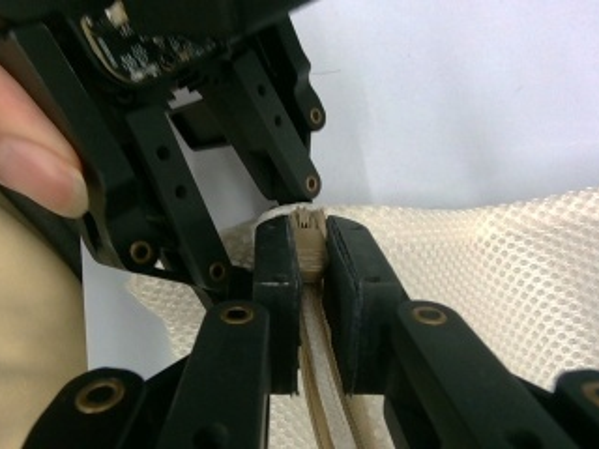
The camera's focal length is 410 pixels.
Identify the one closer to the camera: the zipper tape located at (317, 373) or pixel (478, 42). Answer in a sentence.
Of the zipper tape located at (317, 373) and pixel (478, 42), the shallower in depth is the zipper tape located at (317, 373).

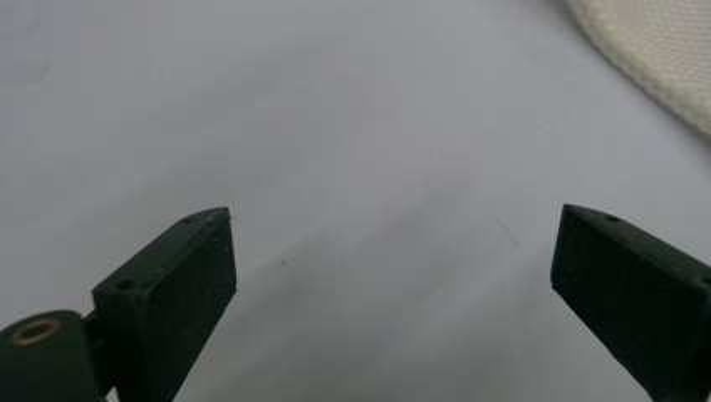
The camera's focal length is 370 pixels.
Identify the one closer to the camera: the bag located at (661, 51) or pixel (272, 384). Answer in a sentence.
Of the bag located at (661, 51) and pixel (272, 384), the shallower in depth is pixel (272, 384).

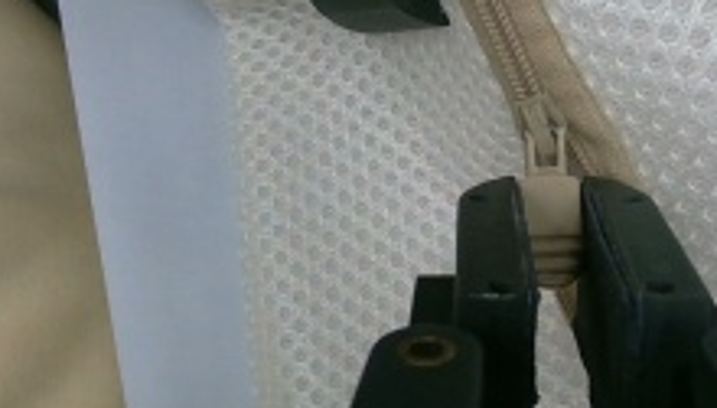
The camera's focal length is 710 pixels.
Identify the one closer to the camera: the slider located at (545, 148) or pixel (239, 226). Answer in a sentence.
Of the slider located at (545, 148) and pixel (239, 226), the shallower in depth is the slider located at (545, 148).

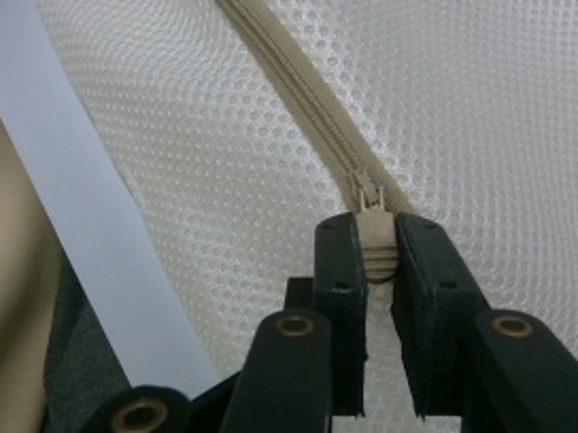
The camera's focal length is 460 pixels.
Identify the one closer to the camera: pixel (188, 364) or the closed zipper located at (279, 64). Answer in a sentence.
Of pixel (188, 364) and the closed zipper located at (279, 64), the shallower in depth is the closed zipper located at (279, 64).

